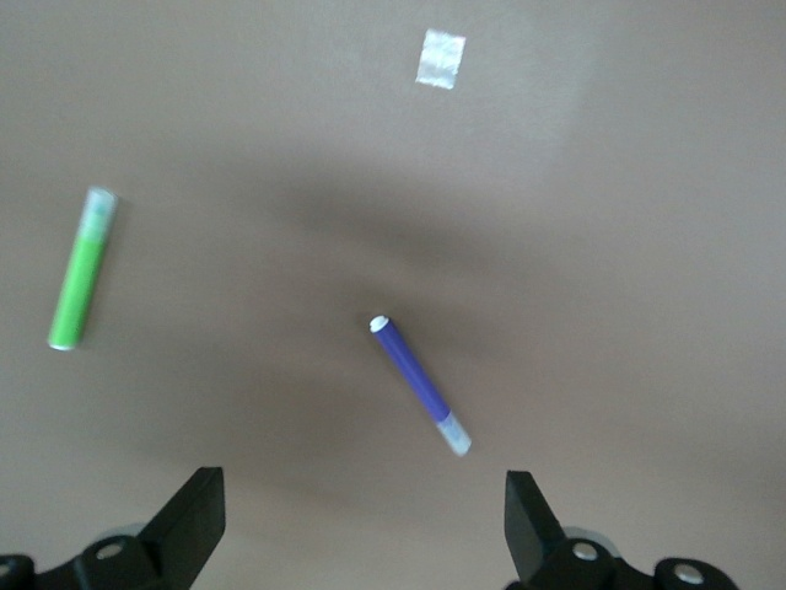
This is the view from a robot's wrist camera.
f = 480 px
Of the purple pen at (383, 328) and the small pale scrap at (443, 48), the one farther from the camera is the purple pen.
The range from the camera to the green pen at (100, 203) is 33 cm.
